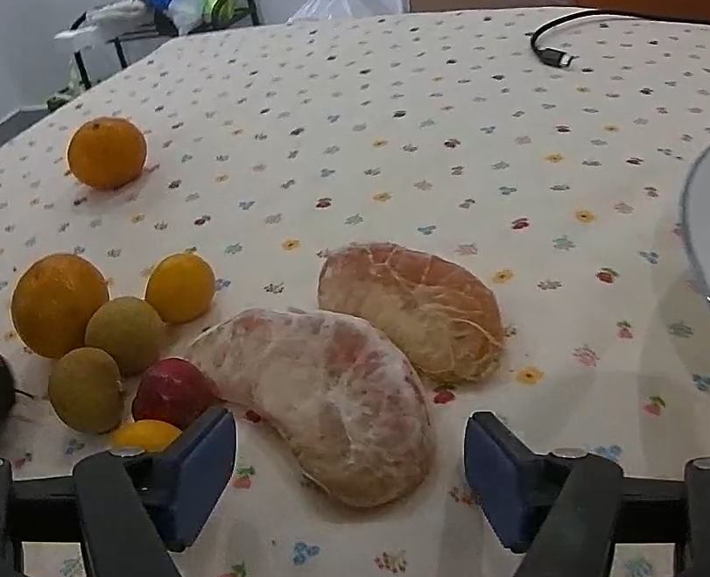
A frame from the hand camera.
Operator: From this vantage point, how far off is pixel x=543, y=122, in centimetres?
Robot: 31.3
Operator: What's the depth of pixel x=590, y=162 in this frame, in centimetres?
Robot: 27.6
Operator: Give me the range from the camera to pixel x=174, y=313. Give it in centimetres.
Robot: 23.0
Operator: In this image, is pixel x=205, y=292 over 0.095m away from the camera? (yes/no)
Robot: Yes
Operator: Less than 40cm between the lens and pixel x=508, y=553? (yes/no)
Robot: Yes
